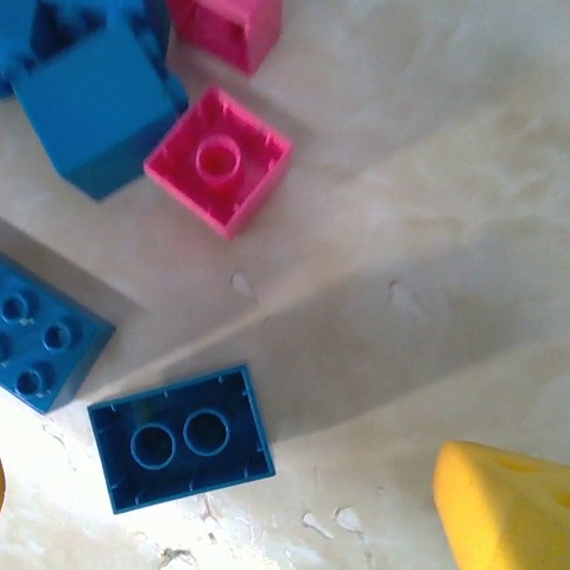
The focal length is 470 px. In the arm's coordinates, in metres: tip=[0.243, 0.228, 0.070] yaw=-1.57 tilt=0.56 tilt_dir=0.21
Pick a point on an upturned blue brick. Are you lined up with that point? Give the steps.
Upturned blue brick: pixel (181, 437)
Going straight down, the gripper lands at: (237, 422)
Error right in the picture ≈ -0.017 m
Error up in the picture ≈ -0.004 m
Picture right, in the arm's axes = (cos(yaw), sin(yaw)) = (cos(-1.57), sin(-1.57)) = (0.001, -1.000)
Picture up, in the arm's axes = (-sin(yaw), cos(yaw)) = (1.000, 0.001)
Move = error right * picture right + error up * picture up = -0.017 * (0.001, -1.000) + (-0.004) * (1.000, 0.001) = (-0.004, 0.017) m
Target = tip + move = (0.243, 0.228) + (-0.004, 0.017) = (0.239, 0.245) m
Length of the move = sqrt((-0.004)^2 + 0.017^2) = 0.017 m
Lined up (within 0.02 m)? 0.017 < 0.02, so yes
